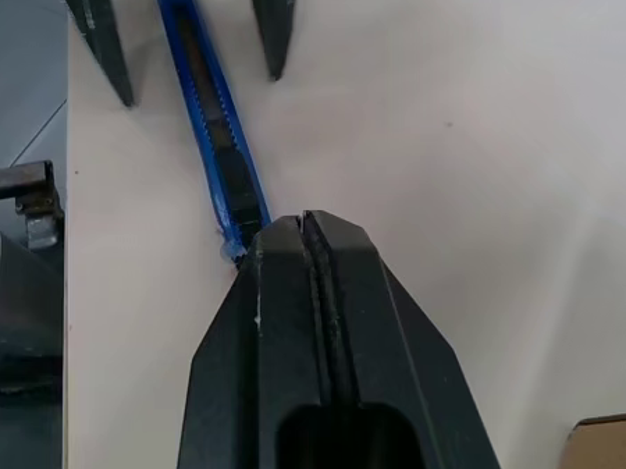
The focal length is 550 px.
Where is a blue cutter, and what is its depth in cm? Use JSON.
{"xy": [235, 189], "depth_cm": 15.4}
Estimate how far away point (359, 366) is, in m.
0.060
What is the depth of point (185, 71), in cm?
18.1
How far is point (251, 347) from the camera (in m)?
0.062
